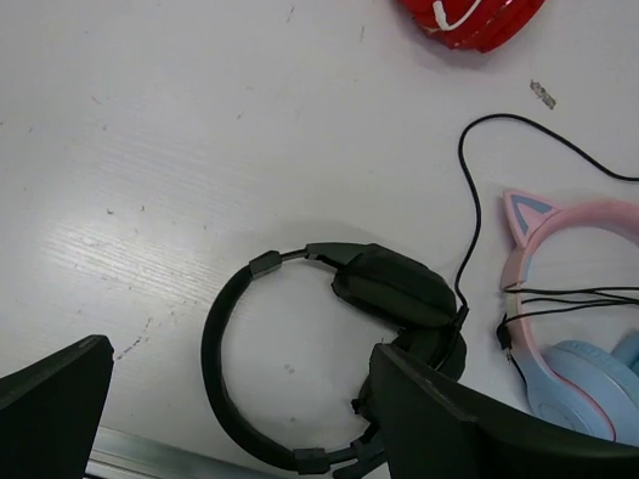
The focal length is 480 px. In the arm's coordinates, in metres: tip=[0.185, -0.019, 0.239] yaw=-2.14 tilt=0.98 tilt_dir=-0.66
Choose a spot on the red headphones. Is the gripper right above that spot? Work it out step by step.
Red headphones: pixel (480, 24)
Where the gripper would land: (213, 342)
Gap right in the image ≈ 0.202 m
Gap up in the image ≈ 0.245 m
Image right, in the arm's axes = (cos(yaw), sin(yaw)) = (cos(-2.14), sin(-2.14)) = (-0.539, -0.842)
Image up, in the arm's axes = (-sin(yaw), cos(yaw)) = (0.842, -0.539)
Move = gap right × image right + gap up × image up = 0.202 × (-0.539, -0.842) + 0.245 × (0.842, -0.539) = (0.097, -0.302) m
Goal = tip + move = (0.185, -0.019) + (0.097, -0.302) = (0.282, -0.321) m
Length of the move = √(0.097² + (-0.302)²) = 0.317 m
Lined up (within 0.02 m)? 0.317 ≥ 0.02, so no
